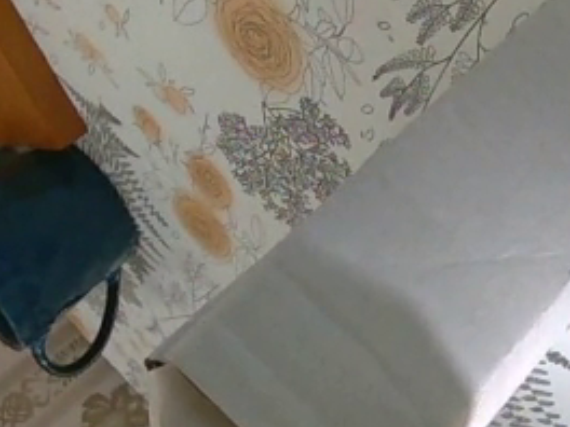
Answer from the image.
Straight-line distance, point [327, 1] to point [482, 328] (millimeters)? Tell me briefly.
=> 160 mm or so.
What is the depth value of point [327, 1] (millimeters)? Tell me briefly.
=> Roughly 239 mm.
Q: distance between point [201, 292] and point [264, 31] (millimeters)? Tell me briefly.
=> That's roughly 221 mm.
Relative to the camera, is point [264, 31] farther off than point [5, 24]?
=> No.
